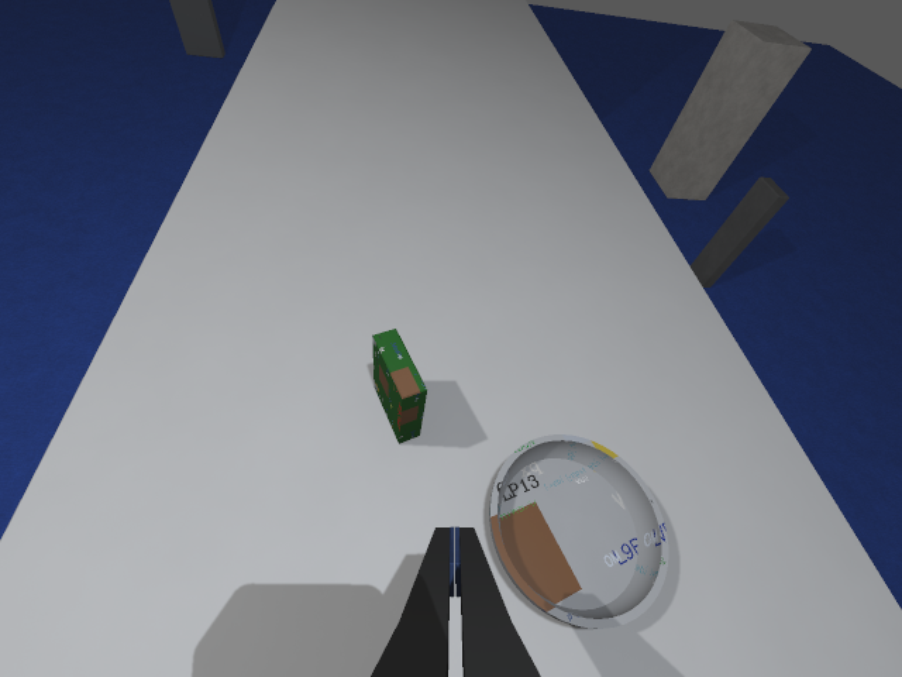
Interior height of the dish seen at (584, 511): 1.8cm
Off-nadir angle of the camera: 38°
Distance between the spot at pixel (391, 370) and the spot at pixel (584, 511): 15.3cm
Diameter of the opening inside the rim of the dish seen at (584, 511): 9.8cm
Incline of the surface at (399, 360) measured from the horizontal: 0°
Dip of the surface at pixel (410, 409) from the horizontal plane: 90°
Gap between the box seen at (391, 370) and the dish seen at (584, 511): 5.8cm
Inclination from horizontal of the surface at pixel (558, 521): 0°
